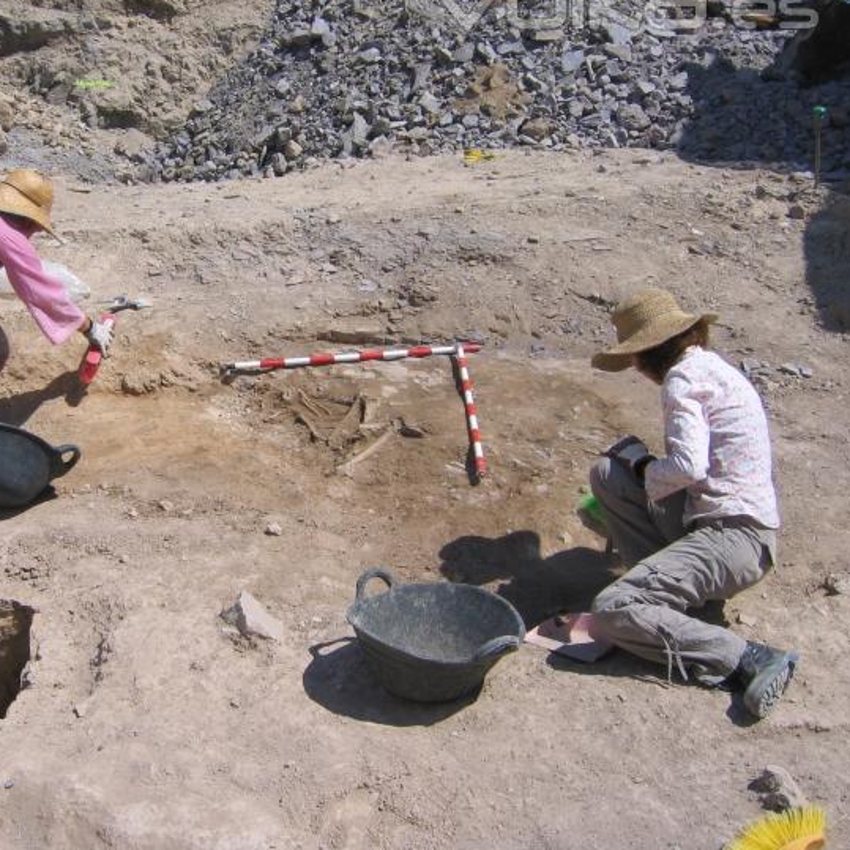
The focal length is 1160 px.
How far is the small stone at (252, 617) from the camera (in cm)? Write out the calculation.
Endpoints: (234, 599), (281, 641)
Physical size ≈ 22.0 cm
Apparent size = √((281 − 234)² + (641 − 599)²) = 63 px
Depth = focal length × physical size ÷ apparent size = 1160 × 22.0 ÷ 63 = 405.1 cm
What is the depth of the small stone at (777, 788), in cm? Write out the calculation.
Endpoints: (766, 765), (801, 806)
Physical size ≈ 14.4 cm
Apparent size = √((801 − 766)² + (806 − 765)²) = 54 px
Depth = focal length × physical size ÷ apparent size = 1160 × 14.4 ÷ 54 = 309.3 cm
